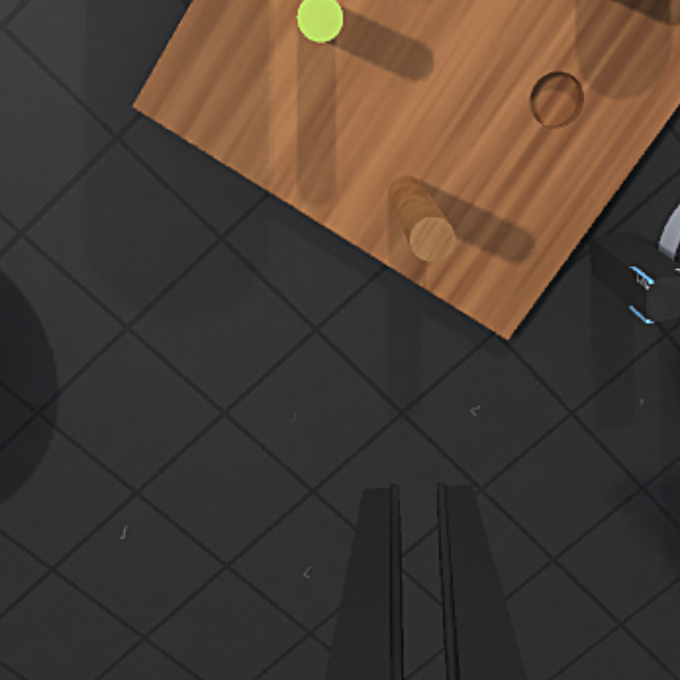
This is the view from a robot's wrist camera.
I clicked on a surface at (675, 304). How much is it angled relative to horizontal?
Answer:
About 0°
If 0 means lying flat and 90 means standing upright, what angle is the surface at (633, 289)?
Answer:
About 90°
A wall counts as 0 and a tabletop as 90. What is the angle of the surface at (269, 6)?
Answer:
About 90°
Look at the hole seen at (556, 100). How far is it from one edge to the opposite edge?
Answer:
About 0.7 inches
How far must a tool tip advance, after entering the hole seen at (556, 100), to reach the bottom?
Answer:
About 0.3 inches
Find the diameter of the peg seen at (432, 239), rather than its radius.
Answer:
About 0.5 inches
